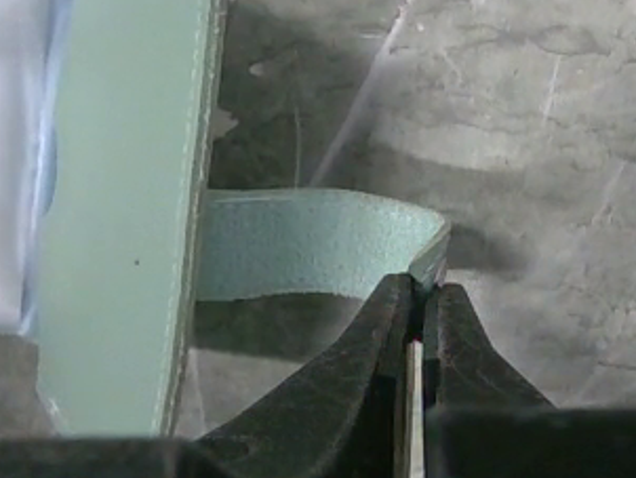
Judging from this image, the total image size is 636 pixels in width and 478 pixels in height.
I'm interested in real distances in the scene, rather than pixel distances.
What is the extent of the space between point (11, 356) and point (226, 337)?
2.54 inches

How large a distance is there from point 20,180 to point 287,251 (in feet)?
0.22

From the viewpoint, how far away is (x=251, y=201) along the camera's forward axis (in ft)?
0.57

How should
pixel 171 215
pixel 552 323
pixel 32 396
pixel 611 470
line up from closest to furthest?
pixel 611 470 < pixel 171 215 < pixel 552 323 < pixel 32 396

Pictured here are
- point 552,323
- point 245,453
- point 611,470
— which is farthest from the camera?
point 552,323

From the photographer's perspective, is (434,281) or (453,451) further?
(434,281)

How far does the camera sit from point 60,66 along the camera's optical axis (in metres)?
0.19

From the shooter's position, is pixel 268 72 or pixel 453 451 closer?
pixel 453 451

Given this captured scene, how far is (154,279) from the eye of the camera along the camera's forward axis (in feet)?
0.49

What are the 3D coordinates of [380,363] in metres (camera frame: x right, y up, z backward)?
(0.008, -0.015, -0.104)

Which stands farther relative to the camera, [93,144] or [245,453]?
[93,144]

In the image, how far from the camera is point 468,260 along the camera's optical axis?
6.72 inches

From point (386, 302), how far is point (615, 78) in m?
0.06

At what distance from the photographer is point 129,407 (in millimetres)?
158

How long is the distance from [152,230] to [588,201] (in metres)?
0.08

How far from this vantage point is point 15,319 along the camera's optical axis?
0.685ft

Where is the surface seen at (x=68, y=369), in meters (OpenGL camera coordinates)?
(-0.051, -0.027, -0.183)

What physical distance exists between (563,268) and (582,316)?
0.01m

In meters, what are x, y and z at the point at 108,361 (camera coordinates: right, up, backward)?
(-0.039, -0.023, -0.166)

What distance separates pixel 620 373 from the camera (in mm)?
162

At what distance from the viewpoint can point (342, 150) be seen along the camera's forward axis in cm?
17.7

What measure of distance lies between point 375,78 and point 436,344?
0.08 metres

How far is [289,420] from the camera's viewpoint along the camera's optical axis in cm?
8.8
